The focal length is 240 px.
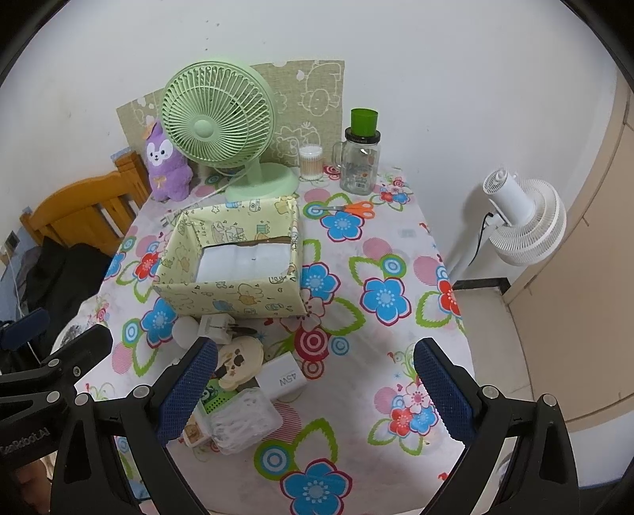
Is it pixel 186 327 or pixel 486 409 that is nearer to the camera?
pixel 486 409

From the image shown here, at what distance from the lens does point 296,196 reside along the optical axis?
519 mm

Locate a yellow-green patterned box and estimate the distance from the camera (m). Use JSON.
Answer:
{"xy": [234, 295], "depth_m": 0.283}

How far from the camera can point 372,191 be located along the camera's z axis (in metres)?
0.519

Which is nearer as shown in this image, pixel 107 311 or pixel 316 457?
pixel 316 457

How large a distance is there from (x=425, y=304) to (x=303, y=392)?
226 mm

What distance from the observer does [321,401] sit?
0.913 feet

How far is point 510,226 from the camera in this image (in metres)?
0.524

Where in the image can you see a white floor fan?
(523, 222)

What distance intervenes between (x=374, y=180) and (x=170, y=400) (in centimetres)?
52.1

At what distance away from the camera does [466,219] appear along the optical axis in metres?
0.760

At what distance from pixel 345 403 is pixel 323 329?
10.9 centimetres

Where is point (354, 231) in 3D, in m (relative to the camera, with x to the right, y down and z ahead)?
(0.073, -0.073, 0.450)

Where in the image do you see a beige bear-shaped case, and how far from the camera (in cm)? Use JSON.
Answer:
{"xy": [240, 359], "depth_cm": 29.0}

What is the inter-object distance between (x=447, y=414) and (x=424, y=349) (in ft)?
0.110

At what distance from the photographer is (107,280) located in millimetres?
398

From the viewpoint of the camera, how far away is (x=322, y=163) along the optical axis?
1.758ft

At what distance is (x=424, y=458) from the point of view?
0.722ft

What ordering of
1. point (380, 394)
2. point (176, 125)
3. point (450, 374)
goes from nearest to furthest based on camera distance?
point (450, 374) → point (380, 394) → point (176, 125)

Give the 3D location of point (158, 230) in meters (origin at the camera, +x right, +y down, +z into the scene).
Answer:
(-0.365, -0.095, 0.479)
